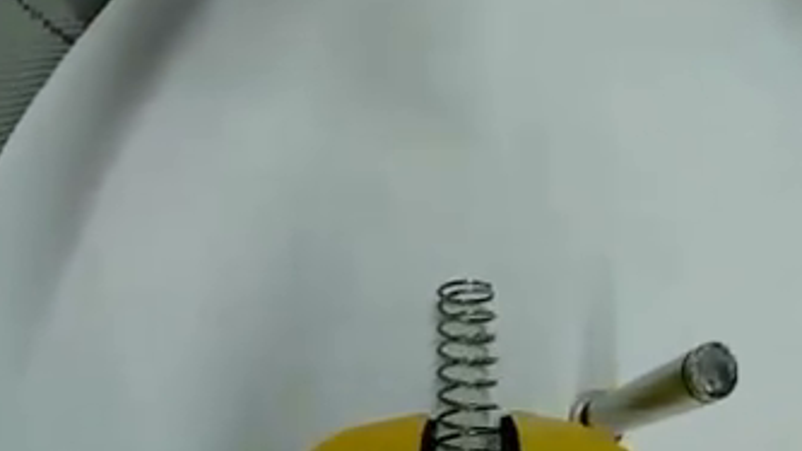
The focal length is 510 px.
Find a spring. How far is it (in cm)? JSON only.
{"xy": [466, 350], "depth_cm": 13.3}
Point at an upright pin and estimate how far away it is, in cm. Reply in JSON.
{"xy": [653, 394], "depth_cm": 9.1}
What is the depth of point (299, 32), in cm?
19.6
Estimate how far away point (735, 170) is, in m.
0.186
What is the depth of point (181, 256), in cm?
13.7
